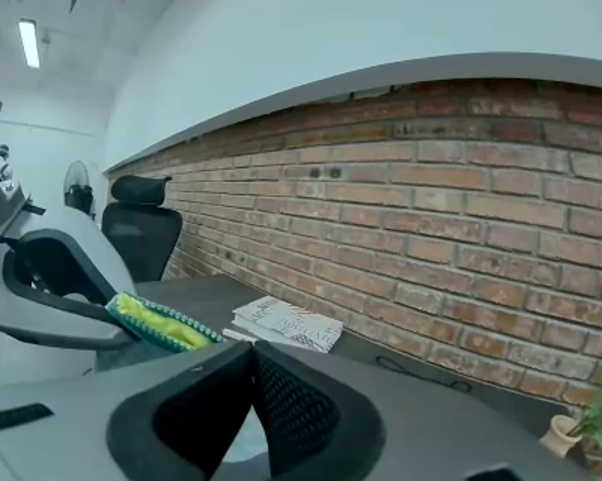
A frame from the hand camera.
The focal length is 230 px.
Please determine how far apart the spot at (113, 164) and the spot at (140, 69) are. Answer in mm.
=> 1275mm
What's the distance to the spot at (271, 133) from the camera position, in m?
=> 0.816m
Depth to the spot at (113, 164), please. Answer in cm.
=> 227.0cm
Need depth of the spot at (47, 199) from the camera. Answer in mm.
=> 2392mm
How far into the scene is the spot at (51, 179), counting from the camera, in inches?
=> 94.2in
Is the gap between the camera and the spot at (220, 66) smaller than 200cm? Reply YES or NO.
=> YES
